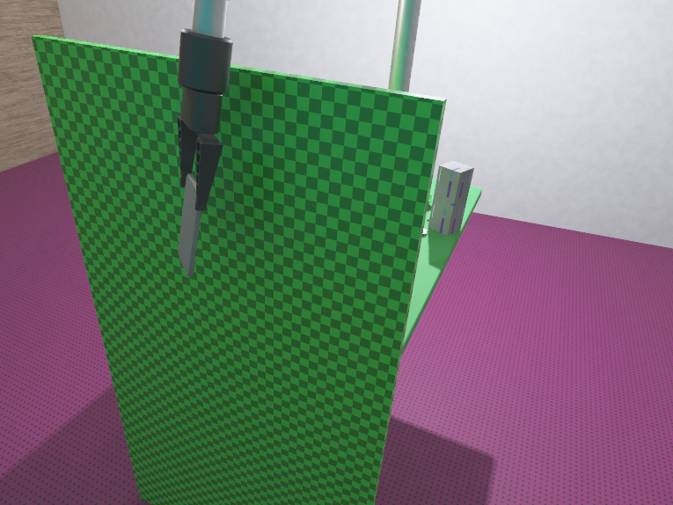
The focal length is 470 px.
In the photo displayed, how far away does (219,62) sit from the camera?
0.616 metres

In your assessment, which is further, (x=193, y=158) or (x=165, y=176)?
(x=165, y=176)

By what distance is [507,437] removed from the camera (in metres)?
1.845

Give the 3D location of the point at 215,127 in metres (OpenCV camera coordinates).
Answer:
(-0.167, -0.174, 0.649)

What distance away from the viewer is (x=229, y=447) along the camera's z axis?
1.180m

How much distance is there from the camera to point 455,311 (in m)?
2.548

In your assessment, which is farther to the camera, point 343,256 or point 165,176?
point 165,176

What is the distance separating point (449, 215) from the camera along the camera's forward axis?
1291 mm

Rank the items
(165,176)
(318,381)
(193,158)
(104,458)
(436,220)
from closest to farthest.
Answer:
(193,158)
(165,176)
(318,381)
(436,220)
(104,458)

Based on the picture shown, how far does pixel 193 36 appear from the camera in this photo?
594 millimetres

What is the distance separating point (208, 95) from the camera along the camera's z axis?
0.622 meters

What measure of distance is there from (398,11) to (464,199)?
1.951 feet

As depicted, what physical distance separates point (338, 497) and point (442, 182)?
2.715 ft

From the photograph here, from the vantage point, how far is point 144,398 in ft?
4.099

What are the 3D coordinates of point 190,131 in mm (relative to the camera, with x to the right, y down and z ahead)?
(-223, -185, 718)

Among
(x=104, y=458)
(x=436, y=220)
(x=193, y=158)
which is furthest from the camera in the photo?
(x=104, y=458)

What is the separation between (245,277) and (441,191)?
64.2cm

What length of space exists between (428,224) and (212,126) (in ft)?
2.743

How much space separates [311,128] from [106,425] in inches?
62.95

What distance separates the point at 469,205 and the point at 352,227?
0.885m

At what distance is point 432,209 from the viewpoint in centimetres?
132.5

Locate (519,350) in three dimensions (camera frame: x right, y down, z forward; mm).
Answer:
(900, 482, 2300)

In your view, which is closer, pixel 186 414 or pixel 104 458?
pixel 186 414
